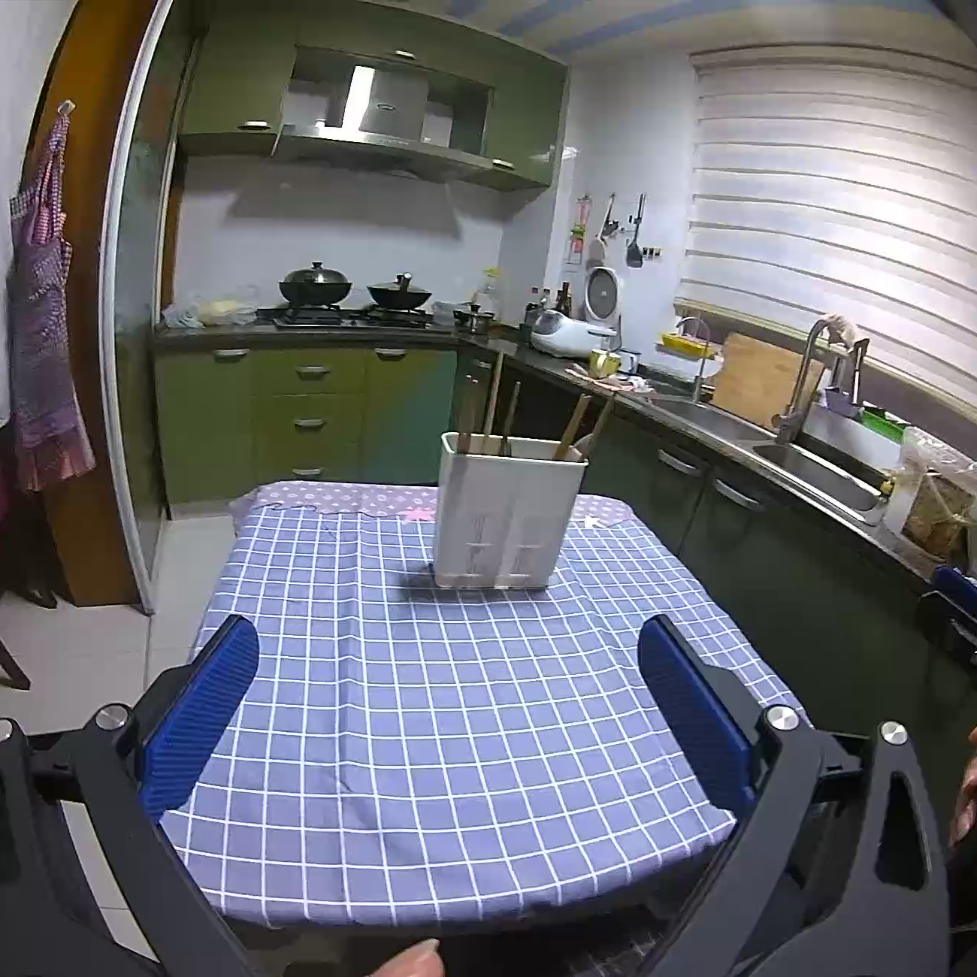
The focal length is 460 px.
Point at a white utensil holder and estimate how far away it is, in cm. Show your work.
Location: (506, 519)
Edges: (503, 590), (514, 436)
Size in pixels = sqrt((514 - 503)**2 + (590 - 436)**2) = 154 px
True size ~ 17.1 cm
Distance from the camera = focal length * true size / size in pixels = 460 * 17.1 / 154 = 51.1 cm
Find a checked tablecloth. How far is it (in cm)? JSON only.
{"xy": [421, 715], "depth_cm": 34.3}
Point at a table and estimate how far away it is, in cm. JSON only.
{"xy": [452, 752], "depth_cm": 31.2}
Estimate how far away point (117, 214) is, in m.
0.770
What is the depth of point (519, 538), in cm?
48.3
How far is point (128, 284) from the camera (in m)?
1.090
